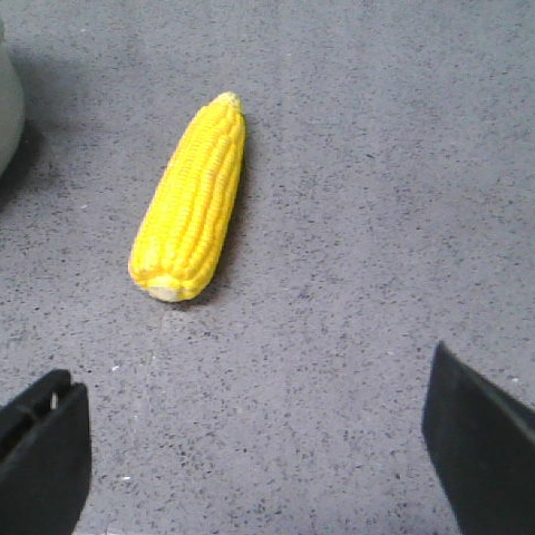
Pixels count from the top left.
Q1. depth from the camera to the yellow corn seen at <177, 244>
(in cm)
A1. About 31.2 cm.

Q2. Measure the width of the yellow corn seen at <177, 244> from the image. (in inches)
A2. About 1.9 in.

